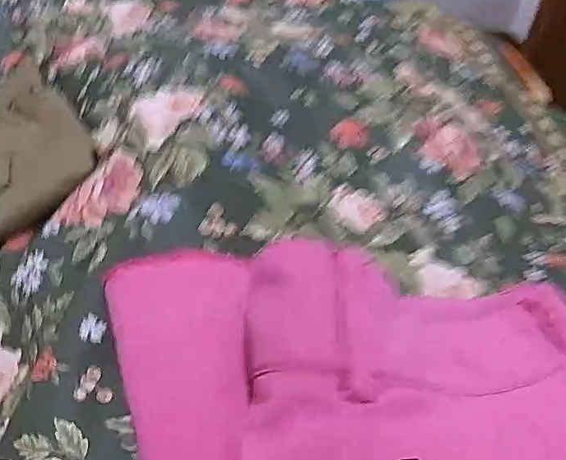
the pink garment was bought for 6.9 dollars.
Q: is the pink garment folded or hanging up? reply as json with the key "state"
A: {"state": "folded"}
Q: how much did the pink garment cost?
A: 6.9 dollars
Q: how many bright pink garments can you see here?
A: just one
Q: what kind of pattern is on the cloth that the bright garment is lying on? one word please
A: floral
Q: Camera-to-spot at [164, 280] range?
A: The camera is 188 millimetres from the spot at [164, 280].
